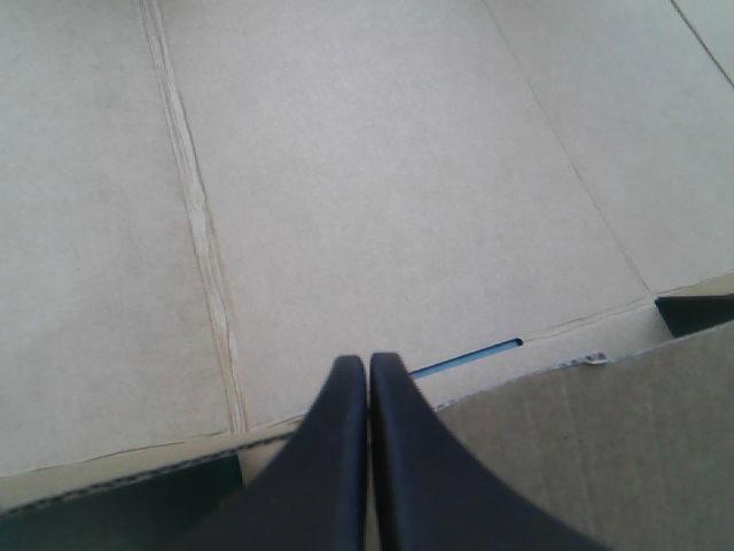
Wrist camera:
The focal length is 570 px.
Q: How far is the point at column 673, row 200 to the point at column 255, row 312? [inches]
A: About 7.4 in apart.
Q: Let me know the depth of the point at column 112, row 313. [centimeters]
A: The camera is 22.9 cm from the point at column 112, row 313.
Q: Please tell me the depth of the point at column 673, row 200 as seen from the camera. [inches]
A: I'd say 9.9 in.
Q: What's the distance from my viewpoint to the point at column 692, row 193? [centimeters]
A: 25.2 cm or so.
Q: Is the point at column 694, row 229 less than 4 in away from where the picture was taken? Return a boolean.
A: false
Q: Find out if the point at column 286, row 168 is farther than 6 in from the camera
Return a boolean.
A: true
